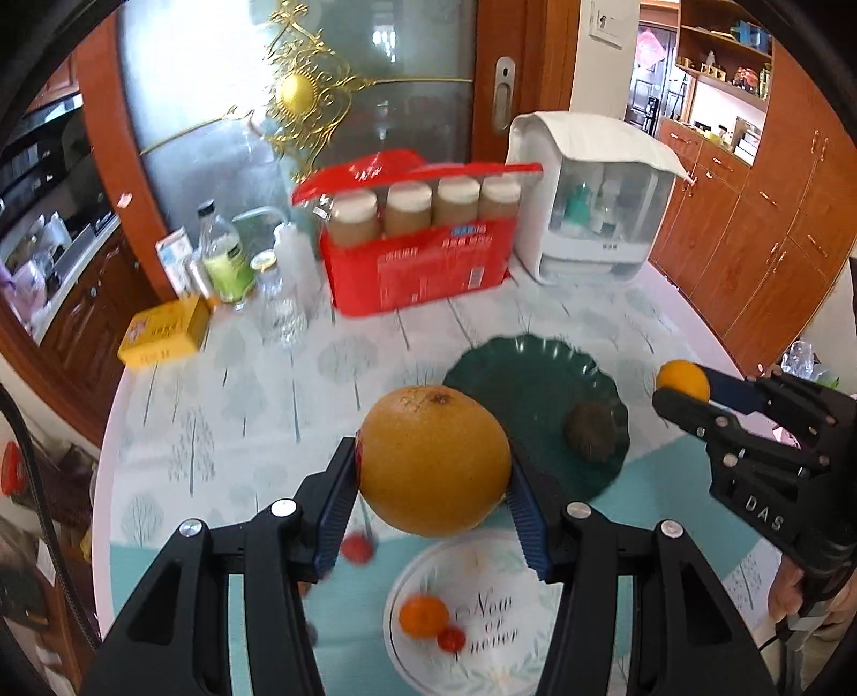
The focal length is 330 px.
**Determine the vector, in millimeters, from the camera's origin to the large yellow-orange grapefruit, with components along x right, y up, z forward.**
(2, -27, 87)

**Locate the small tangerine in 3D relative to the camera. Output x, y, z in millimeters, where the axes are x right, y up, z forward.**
(-4, -221, 226)

